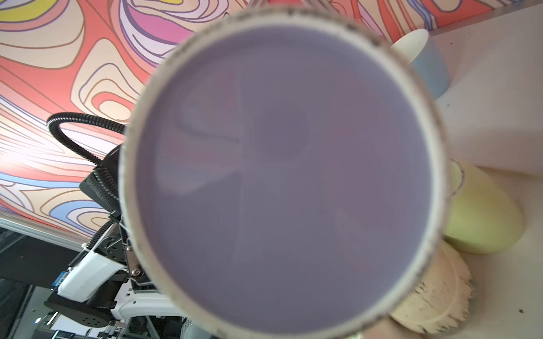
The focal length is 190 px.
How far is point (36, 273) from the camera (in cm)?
63.5
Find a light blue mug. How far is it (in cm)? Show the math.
Position in the image: (415, 46)
Edges: (405, 35), (449, 85)
Apparent size = √((449 − 405)² + (85 − 35)²) = 67 px
Real size ≈ 11.4 cm
Distance from the camera = focal length × real size ÷ apparent size = 190 × 11.4 ÷ 67 = 32.3 cm
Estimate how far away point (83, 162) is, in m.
0.586
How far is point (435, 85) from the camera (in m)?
0.330
